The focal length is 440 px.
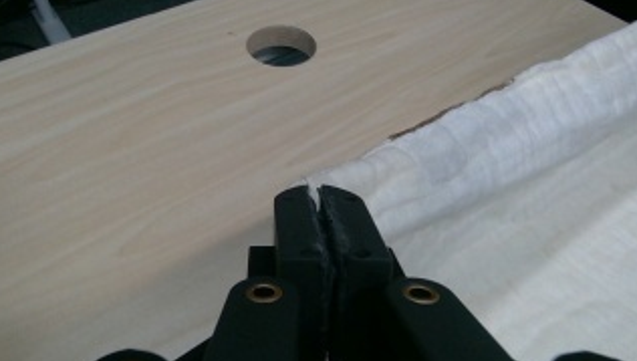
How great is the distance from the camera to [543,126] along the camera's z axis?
0.18m

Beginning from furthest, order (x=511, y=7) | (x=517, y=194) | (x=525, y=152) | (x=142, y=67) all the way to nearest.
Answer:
(x=511, y=7) > (x=142, y=67) > (x=517, y=194) > (x=525, y=152)

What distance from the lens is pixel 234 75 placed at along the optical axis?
28.7 centimetres

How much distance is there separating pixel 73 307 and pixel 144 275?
0.03 metres

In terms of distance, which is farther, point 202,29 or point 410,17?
point 410,17

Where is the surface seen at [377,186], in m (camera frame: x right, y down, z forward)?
(0.021, 0.002, 0.162)

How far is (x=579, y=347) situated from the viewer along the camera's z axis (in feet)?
0.65

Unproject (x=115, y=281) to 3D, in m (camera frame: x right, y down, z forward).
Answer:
(-0.093, 0.046, 0.191)

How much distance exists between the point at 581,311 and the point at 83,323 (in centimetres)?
22.3

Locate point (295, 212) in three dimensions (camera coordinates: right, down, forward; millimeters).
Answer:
(-6, 7, 100)

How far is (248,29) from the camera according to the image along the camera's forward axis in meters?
0.32

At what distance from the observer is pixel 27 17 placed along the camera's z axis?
1408 mm

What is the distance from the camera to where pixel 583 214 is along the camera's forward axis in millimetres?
243

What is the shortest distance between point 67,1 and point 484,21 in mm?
1611

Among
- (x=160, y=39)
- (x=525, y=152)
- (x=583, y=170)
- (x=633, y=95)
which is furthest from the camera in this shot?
(x=160, y=39)

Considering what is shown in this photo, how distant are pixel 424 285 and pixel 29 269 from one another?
7.53 inches

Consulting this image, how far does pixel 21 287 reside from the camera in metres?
0.18

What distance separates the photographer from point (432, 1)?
0.36 meters

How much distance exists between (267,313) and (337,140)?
0.20 m

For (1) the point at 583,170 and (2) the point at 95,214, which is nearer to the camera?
(2) the point at 95,214

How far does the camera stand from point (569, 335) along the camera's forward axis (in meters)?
0.20

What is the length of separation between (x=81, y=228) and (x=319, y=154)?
0.433ft
